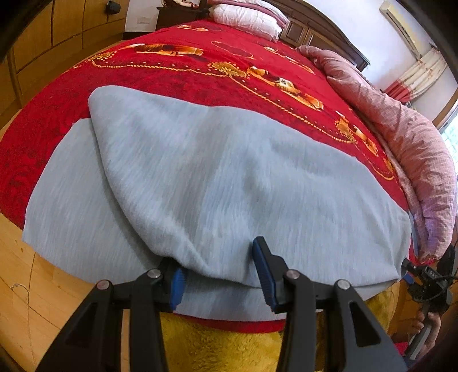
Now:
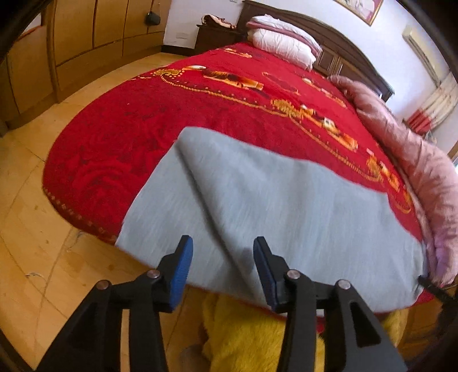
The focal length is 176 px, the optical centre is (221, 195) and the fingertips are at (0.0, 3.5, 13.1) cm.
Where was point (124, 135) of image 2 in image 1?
[36, 130]
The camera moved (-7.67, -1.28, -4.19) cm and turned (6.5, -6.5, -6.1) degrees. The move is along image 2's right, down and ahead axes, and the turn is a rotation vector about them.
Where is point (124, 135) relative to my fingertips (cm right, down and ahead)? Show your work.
Match in image 1: (36, 130)
Lens distortion: too large to triangulate
Estimated depth ≈ 18.0 cm
Right of the camera ≈ -11.7 cm
Down from the camera ≈ -7.2 cm
From the fingertips = (right, down, depth) − fingertips = (-11.7, -7.2, 18.0) − (0.0, 3.5, 13.1) = (-11.7, -10.7, 4.9) cm
Between the fingers? no
